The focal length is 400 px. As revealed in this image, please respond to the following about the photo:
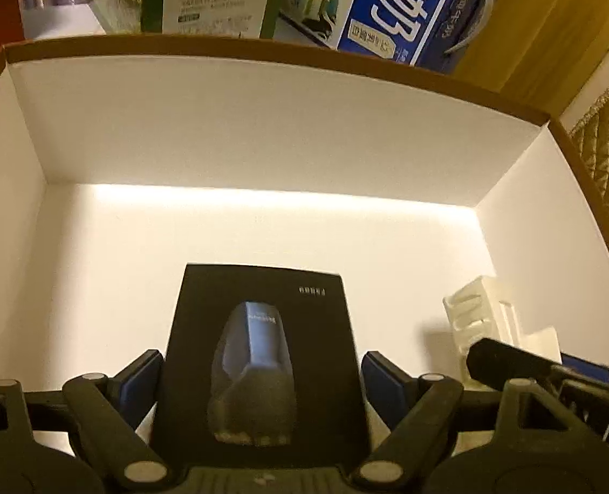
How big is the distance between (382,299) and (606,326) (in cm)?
15.1

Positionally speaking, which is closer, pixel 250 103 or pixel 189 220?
pixel 250 103

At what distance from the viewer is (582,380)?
0.094 metres

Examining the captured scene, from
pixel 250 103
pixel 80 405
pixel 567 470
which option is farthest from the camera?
pixel 250 103

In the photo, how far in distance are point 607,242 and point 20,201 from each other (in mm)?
351

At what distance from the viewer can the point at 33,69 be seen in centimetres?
15.8

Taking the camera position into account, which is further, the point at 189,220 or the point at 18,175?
the point at 189,220

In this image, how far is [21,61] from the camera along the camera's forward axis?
151 mm

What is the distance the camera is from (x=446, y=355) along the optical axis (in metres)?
0.250

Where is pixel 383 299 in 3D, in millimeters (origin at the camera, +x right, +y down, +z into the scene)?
(52, 34, 260)

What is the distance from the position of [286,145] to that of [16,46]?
0.167 meters

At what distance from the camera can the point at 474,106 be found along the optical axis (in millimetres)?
227

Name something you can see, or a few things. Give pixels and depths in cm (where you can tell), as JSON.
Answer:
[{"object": "big open box", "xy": [20, 133], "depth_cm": 18.1}, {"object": "small box", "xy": [258, 348]}]

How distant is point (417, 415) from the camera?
0.266 feet

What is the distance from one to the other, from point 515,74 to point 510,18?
0.406 ft

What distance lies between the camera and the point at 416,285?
0.896 feet

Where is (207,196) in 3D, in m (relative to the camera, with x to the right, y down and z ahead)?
(-0.065, -0.034, 0.264)

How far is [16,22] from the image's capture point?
11.13 inches
